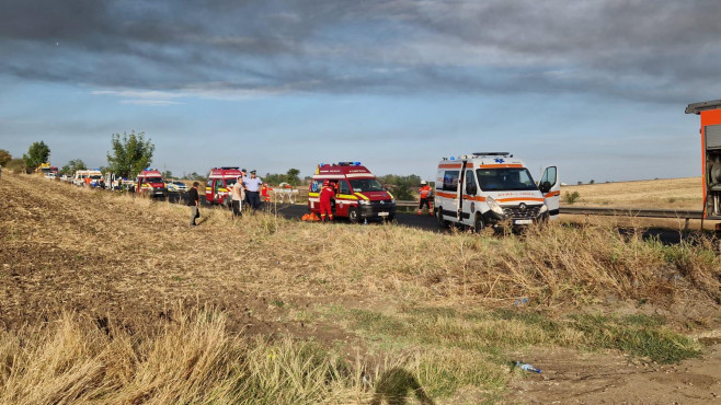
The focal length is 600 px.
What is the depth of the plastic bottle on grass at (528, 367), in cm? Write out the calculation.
Opposite edges: (515, 365), (541, 371)
Physical span ≈ 28.2 cm
Span in the image = sqrt((541 - 515)^2 + (371 - 365)^2) = 27 px
Distance from the camera = focal length * physical span / span in the image = 600 * 28.2 / 27 = 626.7 cm
